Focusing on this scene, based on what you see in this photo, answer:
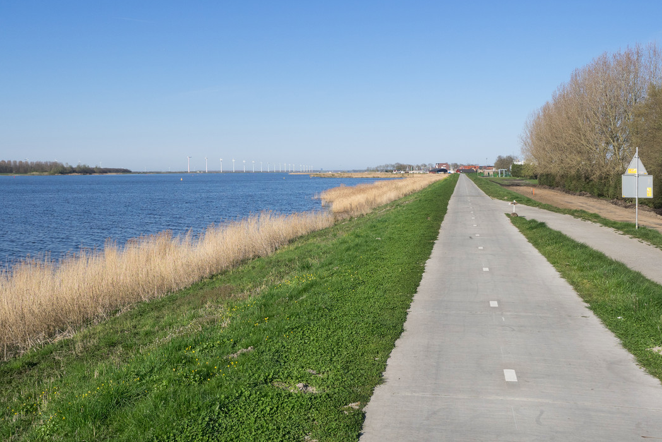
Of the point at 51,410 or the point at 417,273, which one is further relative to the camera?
the point at 417,273

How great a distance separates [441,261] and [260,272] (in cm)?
572

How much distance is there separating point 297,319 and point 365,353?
1839 millimetres

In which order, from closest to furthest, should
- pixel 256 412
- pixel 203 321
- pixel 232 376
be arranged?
pixel 256 412
pixel 232 376
pixel 203 321

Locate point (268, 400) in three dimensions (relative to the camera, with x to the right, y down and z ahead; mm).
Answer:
(-688, 1958, 5293)

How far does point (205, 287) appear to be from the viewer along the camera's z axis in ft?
48.1

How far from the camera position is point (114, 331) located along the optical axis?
10925mm

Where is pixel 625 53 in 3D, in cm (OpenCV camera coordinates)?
(2403, -1359, 3906)

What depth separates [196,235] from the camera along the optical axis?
27032 millimetres

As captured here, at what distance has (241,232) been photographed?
69.4ft

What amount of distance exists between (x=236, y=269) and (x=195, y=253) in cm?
157

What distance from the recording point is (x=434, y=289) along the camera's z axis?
33.7 feet

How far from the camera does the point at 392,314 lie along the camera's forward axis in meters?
8.45

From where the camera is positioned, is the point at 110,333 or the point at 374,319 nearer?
the point at 374,319

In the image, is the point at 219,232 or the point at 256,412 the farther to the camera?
the point at 219,232

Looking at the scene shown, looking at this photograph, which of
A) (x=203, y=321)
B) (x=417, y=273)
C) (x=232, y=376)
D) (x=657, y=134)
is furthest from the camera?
(x=657, y=134)

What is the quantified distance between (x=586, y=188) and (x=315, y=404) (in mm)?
47532

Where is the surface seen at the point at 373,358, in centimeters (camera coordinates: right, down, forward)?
(57, 186, 653)

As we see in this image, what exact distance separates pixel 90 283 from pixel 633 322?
12.8m

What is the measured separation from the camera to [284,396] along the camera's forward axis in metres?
5.38

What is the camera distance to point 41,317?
38.5ft

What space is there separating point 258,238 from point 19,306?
34.8 feet

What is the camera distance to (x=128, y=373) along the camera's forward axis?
255 inches
